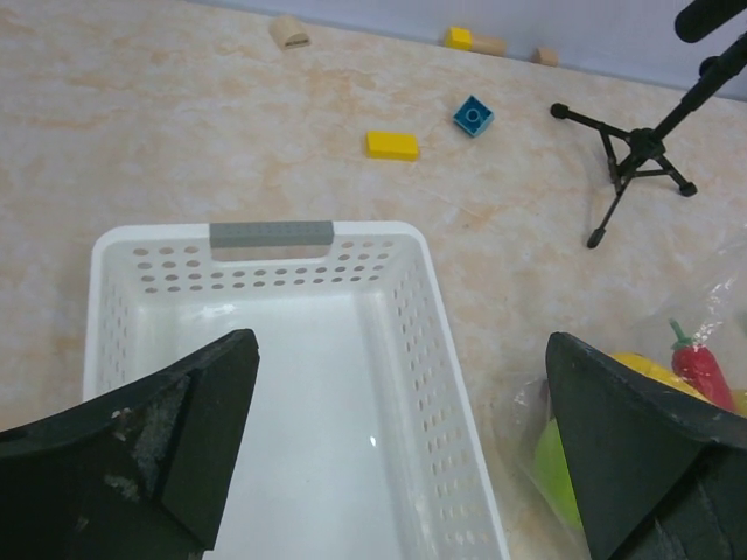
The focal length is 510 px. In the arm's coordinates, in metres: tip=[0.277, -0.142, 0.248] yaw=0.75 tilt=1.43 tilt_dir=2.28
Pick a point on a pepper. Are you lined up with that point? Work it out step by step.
Pepper: at (693, 361)
Where the gripper would land if it went straight down: (299, 481)
Gap right in the picture ≈ 0.240 m
Gap up in the picture ≈ 0.068 m
Picture right, in the arm's axes = (cos(yaw), sin(yaw)) = (cos(0.75), sin(0.75)) = (0.732, 0.682)
Picture up, in the arm's axes = (-sin(yaw), cos(yaw)) = (-0.682, 0.732)
Move = gap right * picture right + gap up * picture up = 0.240 * (0.732, 0.682) + 0.068 * (-0.682, 0.732) = (0.129, 0.213) m
New position = tip + move = (0.277, -0.142) + (0.129, 0.213) = (0.406, 0.071) m
Length of the move = sqrt(0.129^2 + 0.213^2) = 0.249 m
Lined up (within 0.02 m)? 0.249 >= 0.02, so no
